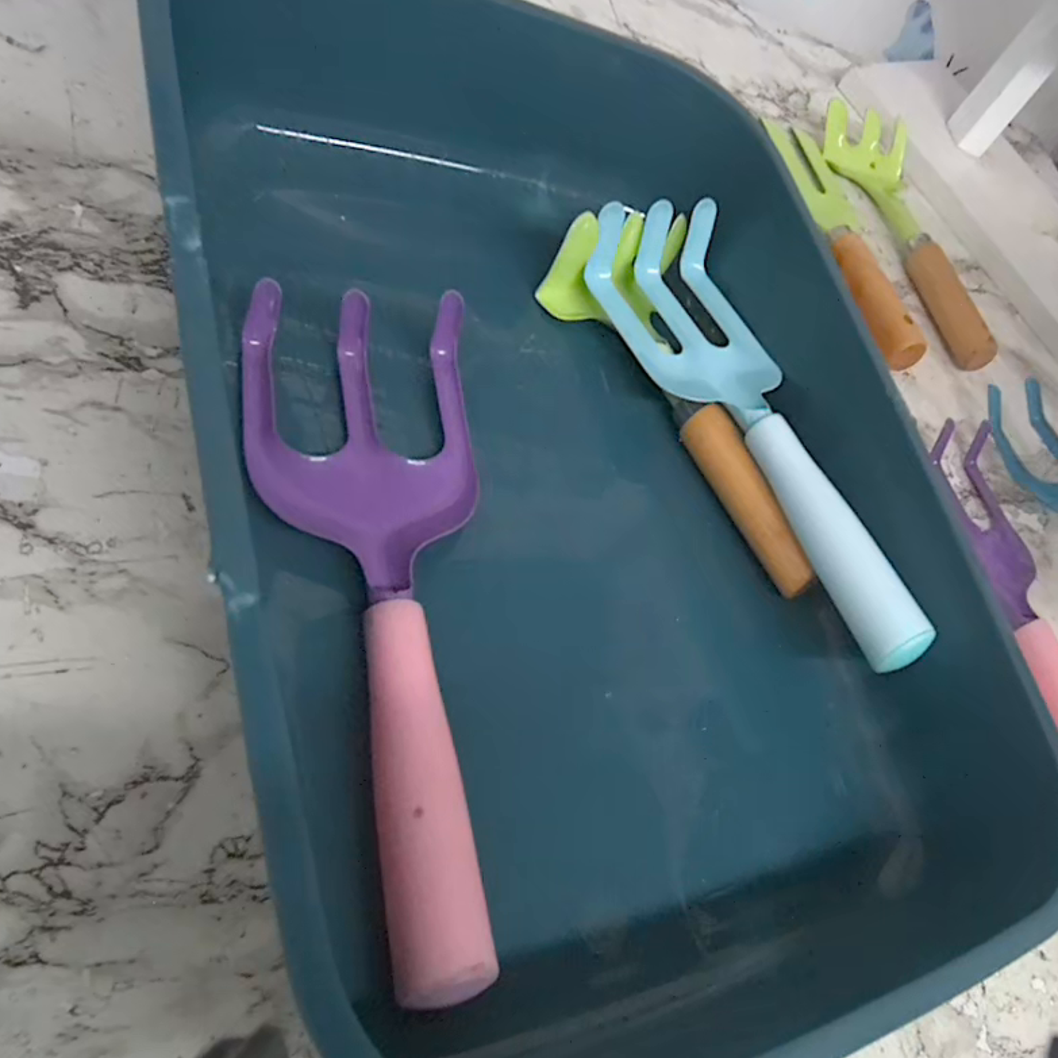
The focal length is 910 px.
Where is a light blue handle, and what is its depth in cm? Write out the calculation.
Pixel: (858, 576)
Endpoints: (766, 414), (910, 662)
Span in the image = √((910 - 766)² + (662 - 414)²) = 287 px
Real span ≈ 10.5 cm
Distance from the camera = focal length · real span / span in the image = 910 · 10.5 / 287 = 33.3 cm
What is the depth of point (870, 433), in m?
0.357
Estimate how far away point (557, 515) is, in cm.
32.7
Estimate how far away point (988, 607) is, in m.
0.319
